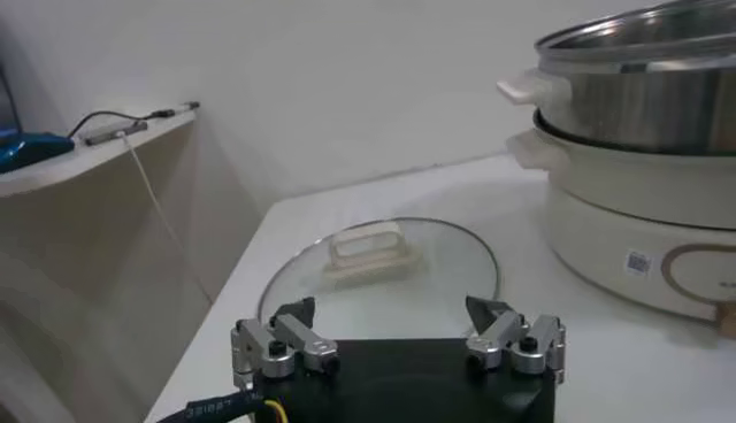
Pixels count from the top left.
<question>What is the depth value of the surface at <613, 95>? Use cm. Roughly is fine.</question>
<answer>27 cm</answer>
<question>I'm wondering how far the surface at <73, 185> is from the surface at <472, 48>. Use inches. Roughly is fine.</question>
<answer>33 in</answer>
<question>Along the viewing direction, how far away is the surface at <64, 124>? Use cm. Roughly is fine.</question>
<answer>74 cm</answer>
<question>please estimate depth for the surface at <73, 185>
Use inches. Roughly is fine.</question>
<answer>31 in</answer>
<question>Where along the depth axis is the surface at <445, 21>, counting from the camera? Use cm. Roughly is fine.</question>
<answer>64 cm</answer>
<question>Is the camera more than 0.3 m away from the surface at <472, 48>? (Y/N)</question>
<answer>Y</answer>
